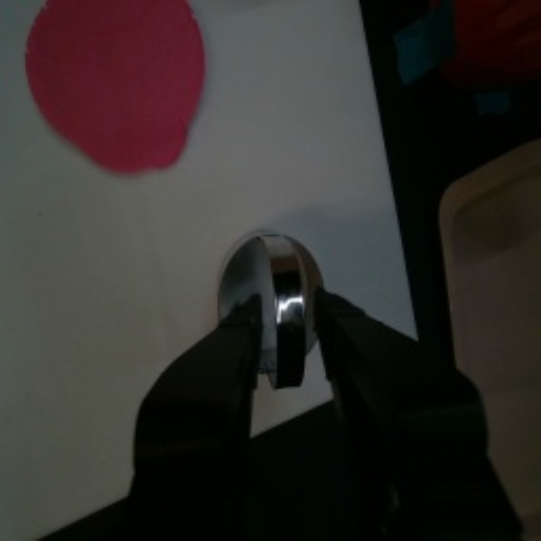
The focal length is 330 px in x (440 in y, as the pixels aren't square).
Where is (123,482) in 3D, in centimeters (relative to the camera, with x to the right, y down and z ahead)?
(-8.4, 9.2, 18.9)

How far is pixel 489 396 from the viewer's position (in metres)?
0.23

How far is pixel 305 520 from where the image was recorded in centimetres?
21.3

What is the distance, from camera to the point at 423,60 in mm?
199

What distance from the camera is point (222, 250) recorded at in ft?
0.61

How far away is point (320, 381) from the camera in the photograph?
202 mm

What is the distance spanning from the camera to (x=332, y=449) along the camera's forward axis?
211mm

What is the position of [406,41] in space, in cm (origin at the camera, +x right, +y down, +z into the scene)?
(8.2, -10.3, 19.7)

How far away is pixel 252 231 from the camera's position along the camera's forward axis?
0.19m

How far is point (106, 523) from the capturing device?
0.621 ft

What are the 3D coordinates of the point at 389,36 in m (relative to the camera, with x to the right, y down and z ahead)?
(0.071, -0.105, 0.196)

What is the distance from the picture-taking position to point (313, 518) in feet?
0.70

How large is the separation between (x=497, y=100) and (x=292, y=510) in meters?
0.24
